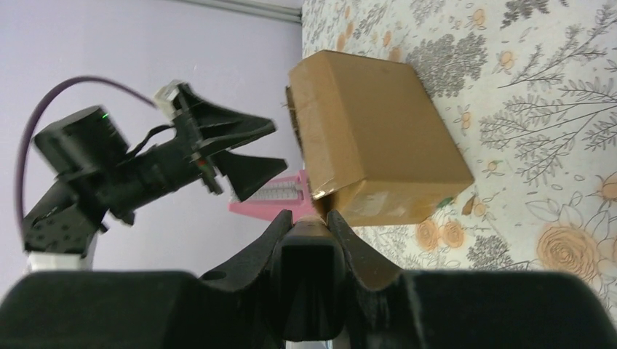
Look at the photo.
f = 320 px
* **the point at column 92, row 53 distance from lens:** 770 mm
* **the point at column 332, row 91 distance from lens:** 315 mm
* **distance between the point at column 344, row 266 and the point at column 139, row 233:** 821 mm
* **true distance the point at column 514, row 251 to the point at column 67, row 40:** 990 mm
